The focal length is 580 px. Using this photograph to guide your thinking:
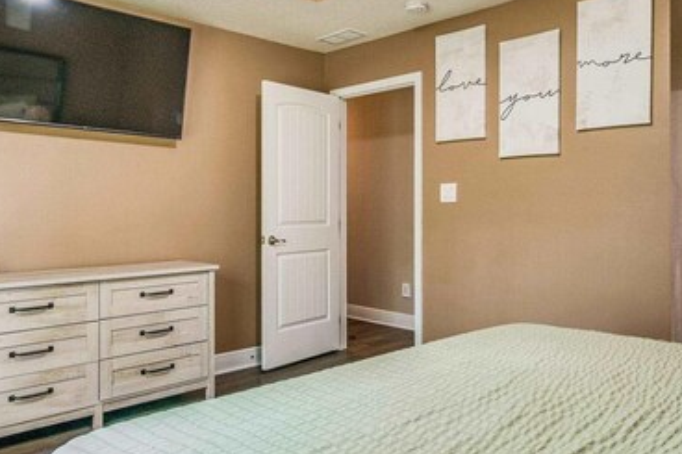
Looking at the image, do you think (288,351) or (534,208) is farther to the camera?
(288,351)

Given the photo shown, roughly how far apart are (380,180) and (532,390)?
161 inches

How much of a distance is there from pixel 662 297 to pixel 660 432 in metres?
1.88

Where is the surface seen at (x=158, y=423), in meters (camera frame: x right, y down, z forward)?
(-0.38, 0.40, 1.21)

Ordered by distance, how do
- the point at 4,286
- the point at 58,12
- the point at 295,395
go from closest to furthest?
the point at 295,395 < the point at 4,286 < the point at 58,12

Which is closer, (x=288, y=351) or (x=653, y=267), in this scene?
(x=653, y=267)

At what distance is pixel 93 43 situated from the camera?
3.16 meters

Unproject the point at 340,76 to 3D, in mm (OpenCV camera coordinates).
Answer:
(-8, -1164, 4411)

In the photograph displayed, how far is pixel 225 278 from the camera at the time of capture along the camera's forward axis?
399 centimetres

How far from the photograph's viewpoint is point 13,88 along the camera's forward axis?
2911 mm

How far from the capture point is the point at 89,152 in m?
3.31

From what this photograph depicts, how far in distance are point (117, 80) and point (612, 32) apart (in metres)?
2.70

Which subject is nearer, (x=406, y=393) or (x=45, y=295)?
(x=406, y=393)

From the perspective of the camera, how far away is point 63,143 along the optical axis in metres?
3.21

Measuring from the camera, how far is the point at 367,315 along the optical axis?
18.1 feet

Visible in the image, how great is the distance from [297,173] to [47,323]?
192 cm

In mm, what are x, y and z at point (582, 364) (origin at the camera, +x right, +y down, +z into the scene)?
(674, 381, 1617)

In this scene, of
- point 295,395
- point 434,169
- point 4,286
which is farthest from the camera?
point 434,169

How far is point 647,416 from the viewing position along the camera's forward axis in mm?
1219

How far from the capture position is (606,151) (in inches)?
116

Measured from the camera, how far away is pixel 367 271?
5.52 m

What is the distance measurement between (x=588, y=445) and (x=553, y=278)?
2.24 meters

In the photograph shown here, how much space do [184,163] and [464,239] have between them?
6.11 feet
